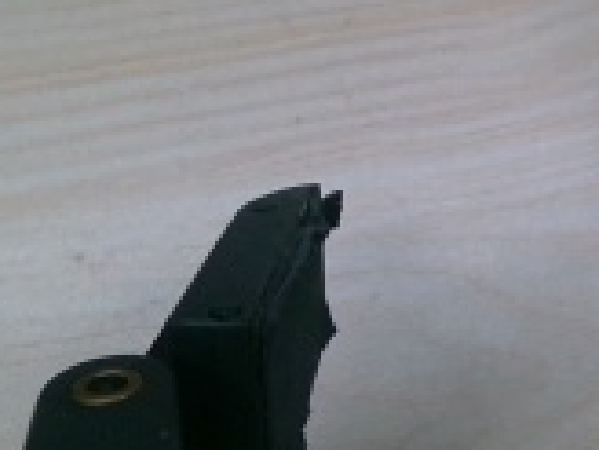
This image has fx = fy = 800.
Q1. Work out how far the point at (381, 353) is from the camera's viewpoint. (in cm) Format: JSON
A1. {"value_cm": 13.7}

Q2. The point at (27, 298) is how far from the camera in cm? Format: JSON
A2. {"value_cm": 14.8}

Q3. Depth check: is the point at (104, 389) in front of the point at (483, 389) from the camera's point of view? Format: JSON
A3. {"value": true}

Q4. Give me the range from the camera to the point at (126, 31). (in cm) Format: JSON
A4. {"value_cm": 17.6}

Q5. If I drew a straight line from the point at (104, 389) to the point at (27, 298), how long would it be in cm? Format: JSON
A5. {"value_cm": 8.0}

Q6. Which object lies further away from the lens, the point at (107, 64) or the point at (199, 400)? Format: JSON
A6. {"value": "point at (107, 64)"}

